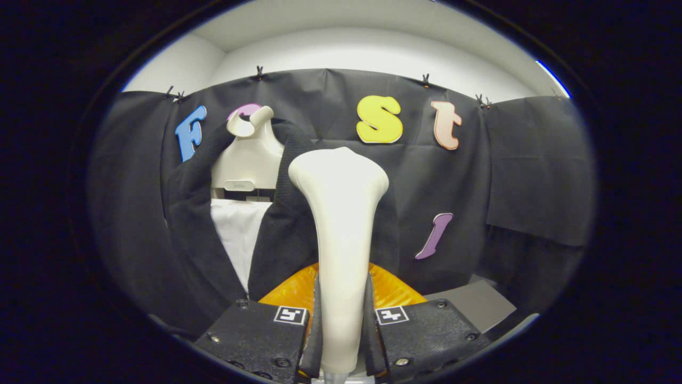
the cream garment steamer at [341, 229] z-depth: 4 in.
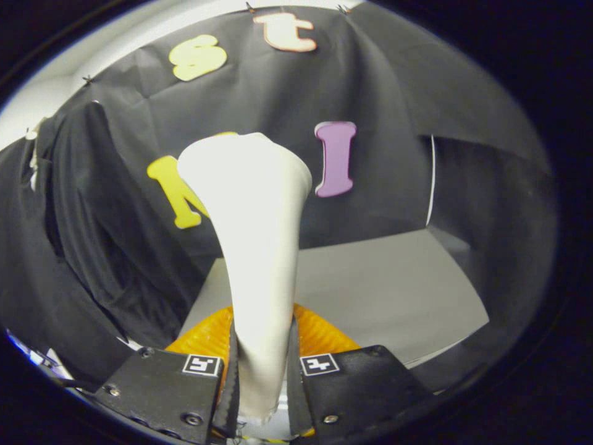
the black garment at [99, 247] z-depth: 7 in.
